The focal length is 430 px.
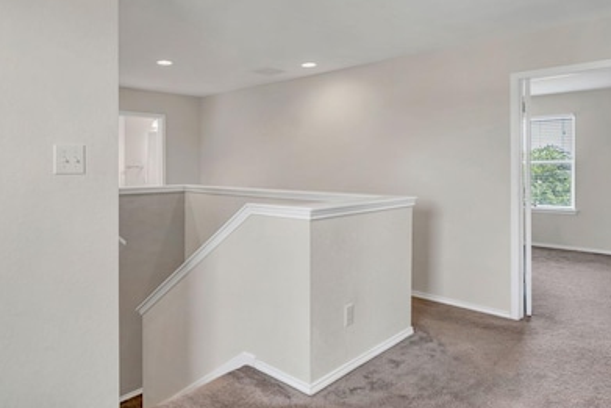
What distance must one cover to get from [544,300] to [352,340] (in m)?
2.51

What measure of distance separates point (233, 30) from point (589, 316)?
3684mm

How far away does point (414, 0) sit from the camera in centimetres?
278

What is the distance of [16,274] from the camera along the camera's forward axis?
147cm

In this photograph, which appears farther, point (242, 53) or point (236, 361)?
point (242, 53)

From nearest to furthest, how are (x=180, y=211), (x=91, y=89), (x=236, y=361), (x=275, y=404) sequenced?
1. (x=91, y=89)
2. (x=275, y=404)
3. (x=236, y=361)
4. (x=180, y=211)

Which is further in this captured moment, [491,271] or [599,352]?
[491,271]

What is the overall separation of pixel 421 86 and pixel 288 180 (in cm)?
193

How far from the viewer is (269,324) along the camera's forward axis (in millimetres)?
2621

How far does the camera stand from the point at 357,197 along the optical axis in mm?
3313

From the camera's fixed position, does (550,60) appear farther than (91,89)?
Yes

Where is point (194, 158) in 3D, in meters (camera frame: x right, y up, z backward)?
(-1.69, 0.69, -6.35)

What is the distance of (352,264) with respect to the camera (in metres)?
2.74

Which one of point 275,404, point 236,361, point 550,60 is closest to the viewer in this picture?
point 275,404

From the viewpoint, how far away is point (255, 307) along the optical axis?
8.80ft

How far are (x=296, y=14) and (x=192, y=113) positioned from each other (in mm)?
3641

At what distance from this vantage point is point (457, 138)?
4022 millimetres

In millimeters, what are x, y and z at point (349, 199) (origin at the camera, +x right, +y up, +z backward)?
(308, 47, -3360)

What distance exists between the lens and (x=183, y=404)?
2.24 meters

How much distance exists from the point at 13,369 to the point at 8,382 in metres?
0.04

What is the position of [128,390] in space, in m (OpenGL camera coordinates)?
(-1.71, -1.77, -4.13)

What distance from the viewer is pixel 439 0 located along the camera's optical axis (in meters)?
2.81

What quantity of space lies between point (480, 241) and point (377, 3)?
2200mm
